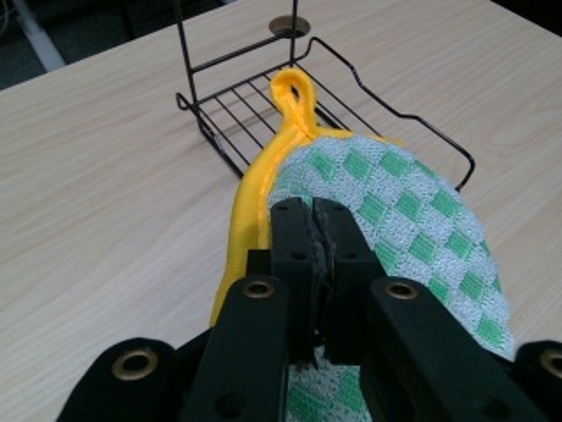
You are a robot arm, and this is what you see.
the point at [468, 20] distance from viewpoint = 48 centimetres
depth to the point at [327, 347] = 8 centimetres
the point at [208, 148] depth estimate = 34 centimetres
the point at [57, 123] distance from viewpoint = 35 centimetres
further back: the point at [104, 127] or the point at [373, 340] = the point at [104, 127]
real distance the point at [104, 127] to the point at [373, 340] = 35 centimetres
